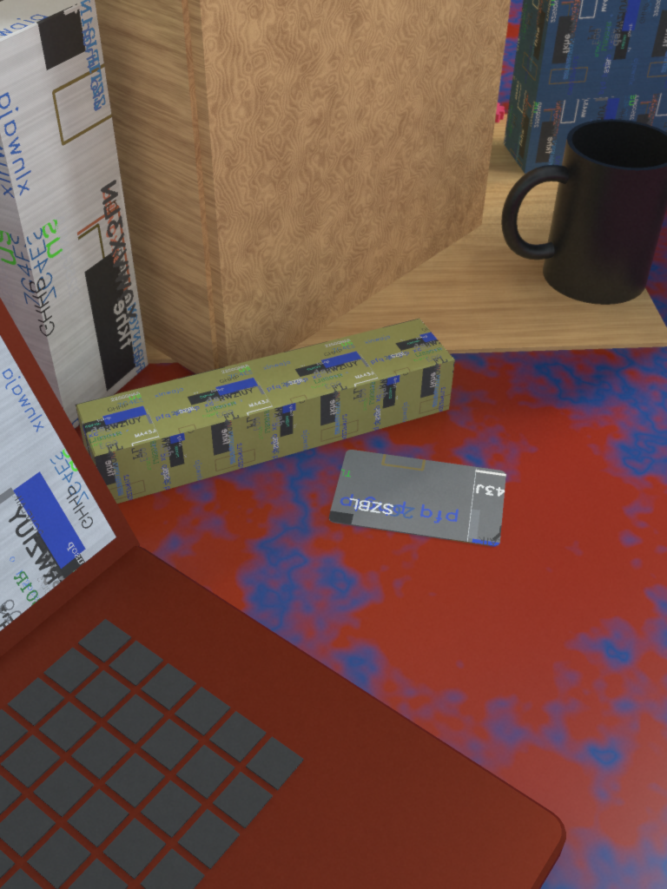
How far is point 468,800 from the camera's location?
373 millimetres

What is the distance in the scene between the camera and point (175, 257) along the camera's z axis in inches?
20.70

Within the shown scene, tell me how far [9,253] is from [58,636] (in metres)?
0.181

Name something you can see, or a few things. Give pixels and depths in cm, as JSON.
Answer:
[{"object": "card", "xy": [419, 497], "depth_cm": 50.5}, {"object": "mug", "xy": [598, 211], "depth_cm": 59.0}]

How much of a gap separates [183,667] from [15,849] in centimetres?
9.5

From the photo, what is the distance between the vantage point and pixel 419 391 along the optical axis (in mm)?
538

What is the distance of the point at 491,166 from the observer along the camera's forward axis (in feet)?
2.524

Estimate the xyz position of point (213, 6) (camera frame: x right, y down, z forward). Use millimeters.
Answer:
(-52, -190, 426)

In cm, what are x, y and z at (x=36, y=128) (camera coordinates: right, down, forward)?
(-13.2, -14.0, 43.4)

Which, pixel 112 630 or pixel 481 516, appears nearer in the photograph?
pixel 112 630

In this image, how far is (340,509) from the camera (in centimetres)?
49.9

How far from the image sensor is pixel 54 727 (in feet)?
1.285

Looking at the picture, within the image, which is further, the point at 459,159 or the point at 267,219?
the point at 459,159

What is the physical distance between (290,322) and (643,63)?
0.353m

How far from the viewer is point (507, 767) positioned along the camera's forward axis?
1.299ft

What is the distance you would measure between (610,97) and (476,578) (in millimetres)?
438

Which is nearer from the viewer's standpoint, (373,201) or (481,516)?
(481,516)

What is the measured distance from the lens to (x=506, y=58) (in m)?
0.937
